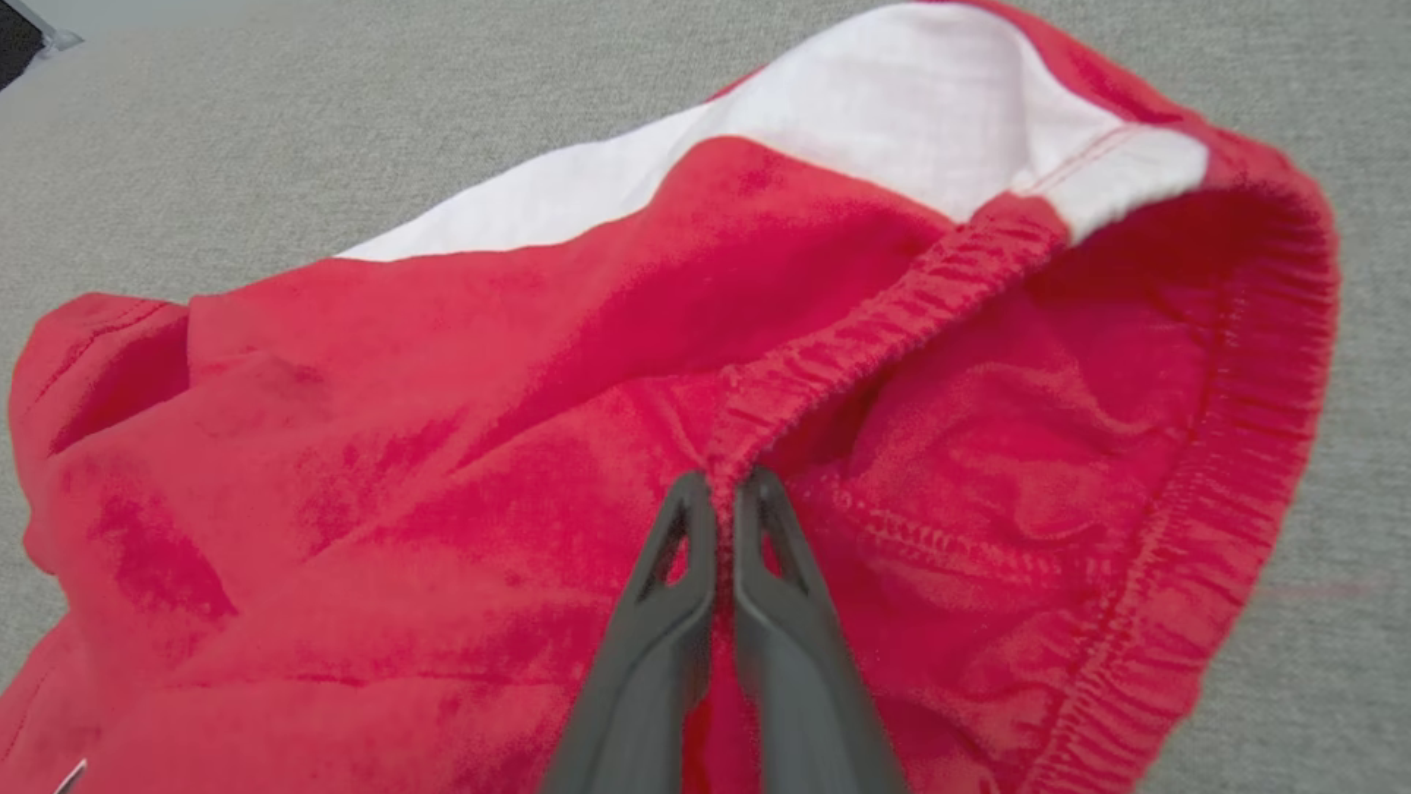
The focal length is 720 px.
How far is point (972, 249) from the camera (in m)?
0.101
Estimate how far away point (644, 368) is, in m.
0.129
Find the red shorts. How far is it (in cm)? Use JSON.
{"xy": [436, 427], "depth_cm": 13.8}
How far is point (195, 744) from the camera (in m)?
0.096
